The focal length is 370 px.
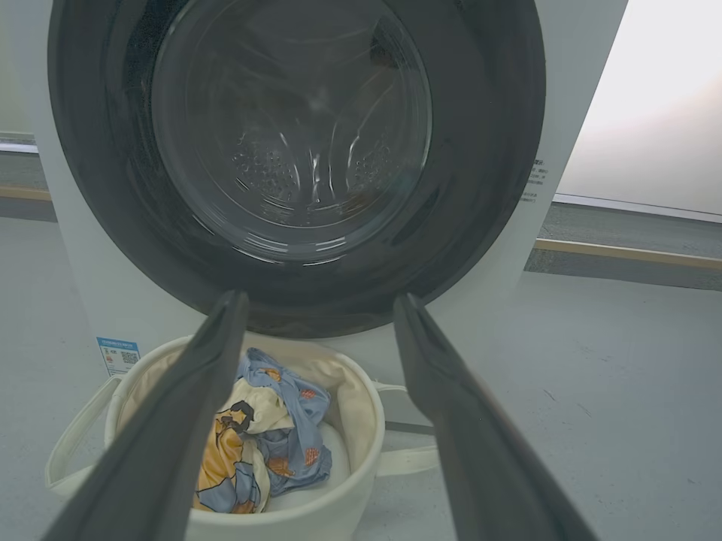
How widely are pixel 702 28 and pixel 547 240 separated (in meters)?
0.816

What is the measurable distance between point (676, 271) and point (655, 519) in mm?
927

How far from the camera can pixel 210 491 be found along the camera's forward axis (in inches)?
14.72

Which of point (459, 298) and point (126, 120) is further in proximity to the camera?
point (459, 298)

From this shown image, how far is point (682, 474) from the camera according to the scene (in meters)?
0.674

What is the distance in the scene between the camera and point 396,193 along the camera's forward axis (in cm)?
43.6

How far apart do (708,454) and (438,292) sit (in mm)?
696

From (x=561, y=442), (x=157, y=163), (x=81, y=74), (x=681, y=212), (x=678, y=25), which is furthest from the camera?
(x=681, y=212)

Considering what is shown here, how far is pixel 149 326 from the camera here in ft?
1.738

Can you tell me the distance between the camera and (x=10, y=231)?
1066 millimetres

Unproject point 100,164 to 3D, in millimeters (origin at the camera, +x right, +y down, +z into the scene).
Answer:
(-284, -116, 377)

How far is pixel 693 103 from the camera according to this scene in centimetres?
127.2

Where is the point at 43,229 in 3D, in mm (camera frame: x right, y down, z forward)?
(-1024, -131, 1101)

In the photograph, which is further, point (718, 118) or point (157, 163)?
point (718, 118)

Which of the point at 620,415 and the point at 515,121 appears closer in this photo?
the point at 515,121

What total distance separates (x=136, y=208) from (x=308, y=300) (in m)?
0.229

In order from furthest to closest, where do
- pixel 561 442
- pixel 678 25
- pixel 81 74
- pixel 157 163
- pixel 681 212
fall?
pixel 681 212
pixel 678 25
pixel 561 442
pixel 157 163
pixel 81 74

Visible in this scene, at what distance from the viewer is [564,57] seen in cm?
35.4

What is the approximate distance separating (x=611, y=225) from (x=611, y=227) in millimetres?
18

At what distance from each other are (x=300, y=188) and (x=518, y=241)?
0.273m

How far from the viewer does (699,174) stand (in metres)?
1.400

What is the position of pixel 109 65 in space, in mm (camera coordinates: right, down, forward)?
(-251, -205, 341)

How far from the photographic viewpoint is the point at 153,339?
543mm
